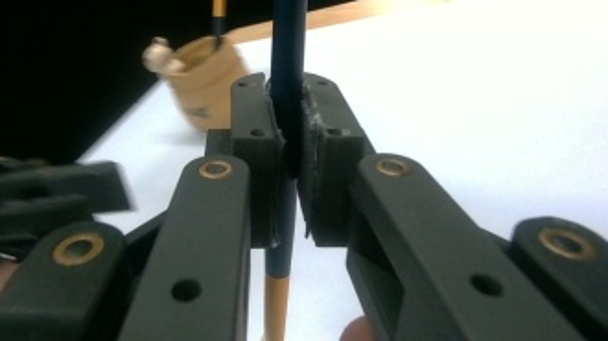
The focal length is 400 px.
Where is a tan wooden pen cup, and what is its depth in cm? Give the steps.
Location: (207, 76)
Endpoints: (177, 101), (246, 66)
Size in pixels = √((246 - 177)² + (101 - 66)²) = 77 px
Actual size ≈ 7.5 cm
Distance from the camera = focal length × actual size / size in pixels = 400 × 7.5 / 77 = 39.0 cm
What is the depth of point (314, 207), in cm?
8.3
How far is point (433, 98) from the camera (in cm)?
29.2
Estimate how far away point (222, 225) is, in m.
0.060
